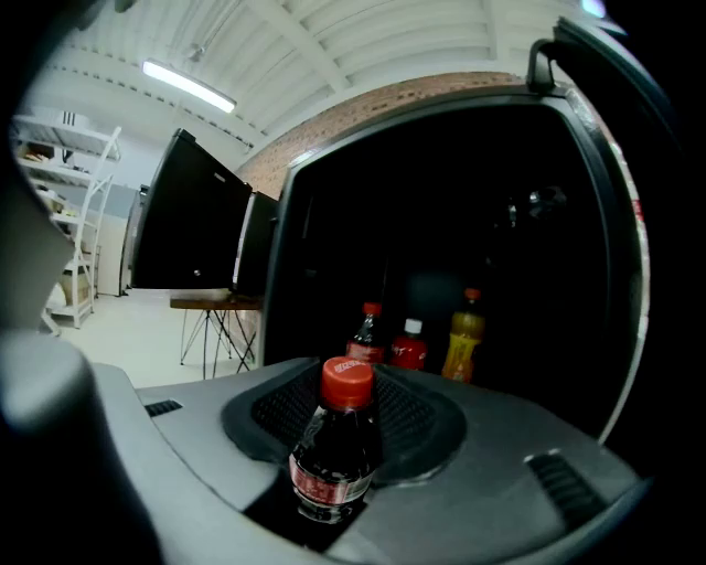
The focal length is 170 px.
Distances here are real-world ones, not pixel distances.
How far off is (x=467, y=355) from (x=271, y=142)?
8.523ft

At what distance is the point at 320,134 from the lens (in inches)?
44.26

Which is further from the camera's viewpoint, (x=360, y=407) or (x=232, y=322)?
(x=232, y=322)

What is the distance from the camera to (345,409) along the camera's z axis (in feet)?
0.270

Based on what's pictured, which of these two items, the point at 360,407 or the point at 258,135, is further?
the point at 258,135

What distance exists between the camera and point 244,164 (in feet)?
6.698

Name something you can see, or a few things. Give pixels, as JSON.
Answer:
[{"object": "soda bottle", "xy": [330, 464]}]

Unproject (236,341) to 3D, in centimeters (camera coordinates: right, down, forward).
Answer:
(-122.4, 65.4, 148.3)

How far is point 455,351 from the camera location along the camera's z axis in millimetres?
256

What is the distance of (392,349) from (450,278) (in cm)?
18.9

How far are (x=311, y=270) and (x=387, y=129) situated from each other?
0.218 metres

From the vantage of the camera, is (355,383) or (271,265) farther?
(271,265)

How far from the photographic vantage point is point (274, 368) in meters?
0.076

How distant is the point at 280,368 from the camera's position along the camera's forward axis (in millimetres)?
77

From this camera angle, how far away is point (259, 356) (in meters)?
0.228

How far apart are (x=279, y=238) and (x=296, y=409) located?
0.707 ft

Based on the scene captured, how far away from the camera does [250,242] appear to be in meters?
0.683

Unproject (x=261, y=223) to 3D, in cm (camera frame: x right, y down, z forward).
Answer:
(-43.6, -26.7, 71.7)
